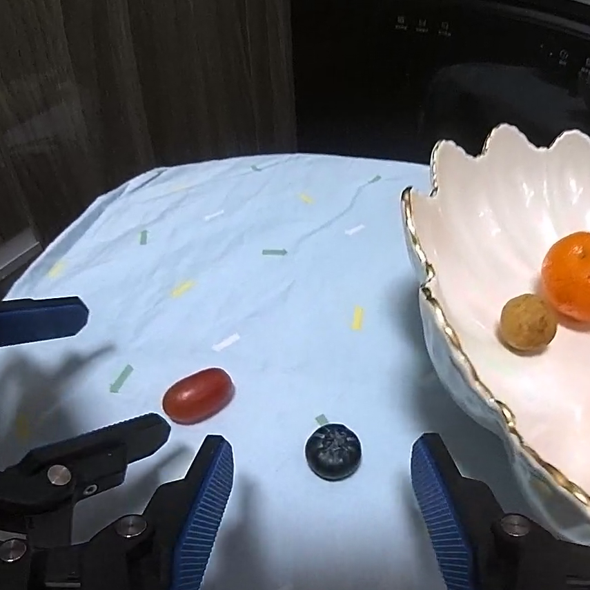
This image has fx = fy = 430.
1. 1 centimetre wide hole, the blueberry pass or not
No
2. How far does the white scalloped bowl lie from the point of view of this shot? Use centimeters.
Roughly 20.9 centimetres
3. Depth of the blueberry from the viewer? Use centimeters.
Roughly 15.2 centimetres
